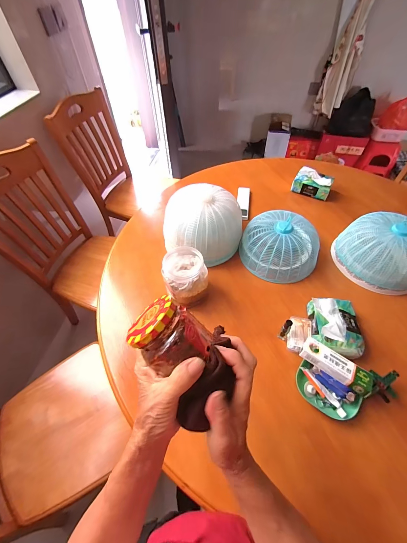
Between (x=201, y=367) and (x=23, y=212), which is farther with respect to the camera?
(x=23, y=212)

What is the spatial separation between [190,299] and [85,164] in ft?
3.682

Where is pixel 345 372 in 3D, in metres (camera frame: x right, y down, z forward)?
(0.289, 0.206, 0.495)

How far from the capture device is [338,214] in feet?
2.846

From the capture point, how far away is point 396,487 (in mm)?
439

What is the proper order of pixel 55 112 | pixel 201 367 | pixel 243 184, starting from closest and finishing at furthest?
pixel 201 367 < pixel 243 184 < pixel 55 112

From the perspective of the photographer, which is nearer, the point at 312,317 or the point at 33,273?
the point at 312,317

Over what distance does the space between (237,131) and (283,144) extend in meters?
0.487

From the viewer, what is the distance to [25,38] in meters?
1.374

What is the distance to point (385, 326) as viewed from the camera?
630 mm

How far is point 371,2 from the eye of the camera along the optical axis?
1578 millimetres

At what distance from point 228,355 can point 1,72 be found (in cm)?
153.2

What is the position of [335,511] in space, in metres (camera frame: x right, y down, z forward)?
(0.234, 0.427, 0.433)

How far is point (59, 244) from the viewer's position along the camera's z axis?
3.805 feet

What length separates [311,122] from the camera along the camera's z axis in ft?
7.178

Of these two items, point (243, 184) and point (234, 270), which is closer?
point (234, 270)

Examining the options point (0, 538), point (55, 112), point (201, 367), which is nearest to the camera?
point (201, 367)

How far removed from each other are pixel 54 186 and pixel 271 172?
94.3 centimetres

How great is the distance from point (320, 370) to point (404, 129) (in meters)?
2.244

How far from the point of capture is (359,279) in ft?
2.223

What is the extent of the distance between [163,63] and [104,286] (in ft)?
4.717

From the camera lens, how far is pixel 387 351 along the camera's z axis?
1.926 ft

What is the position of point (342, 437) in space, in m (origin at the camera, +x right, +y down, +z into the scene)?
(0.274, 0.327, 0.481)
